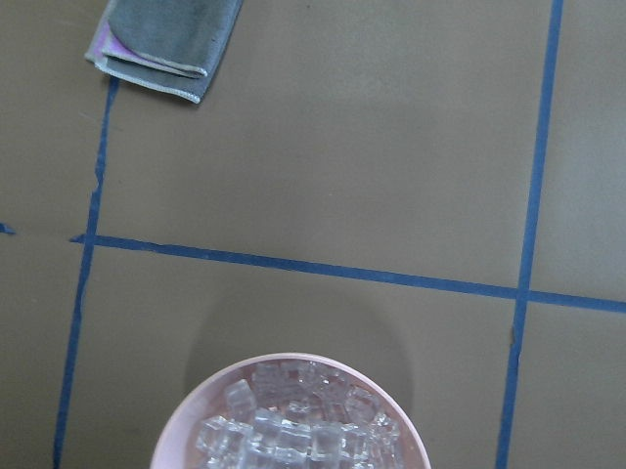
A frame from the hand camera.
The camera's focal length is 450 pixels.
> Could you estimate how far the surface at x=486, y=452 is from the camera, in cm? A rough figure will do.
approx. 40 cm
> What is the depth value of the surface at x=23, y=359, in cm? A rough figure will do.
approx. 43 cm
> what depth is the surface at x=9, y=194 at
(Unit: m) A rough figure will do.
approx. 0.43 m
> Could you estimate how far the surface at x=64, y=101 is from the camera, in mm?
approx. 436 mm
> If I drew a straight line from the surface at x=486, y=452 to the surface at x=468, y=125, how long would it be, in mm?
approx. 295 mm
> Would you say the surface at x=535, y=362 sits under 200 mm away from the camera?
no
